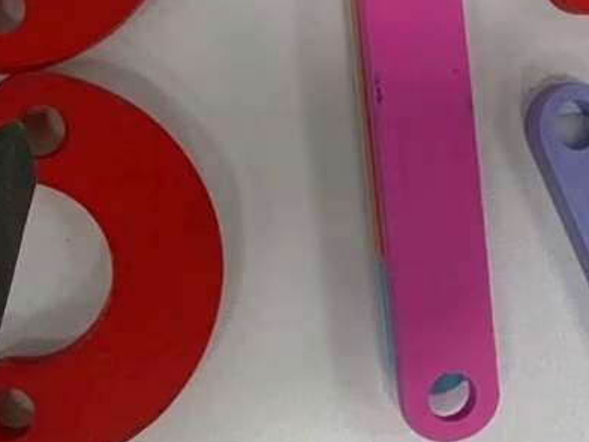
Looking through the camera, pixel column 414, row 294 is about 0.187 metres away.
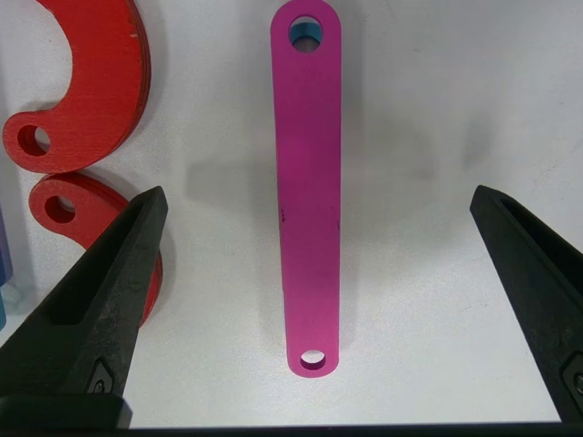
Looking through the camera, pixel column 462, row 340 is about 0.161 metres away.
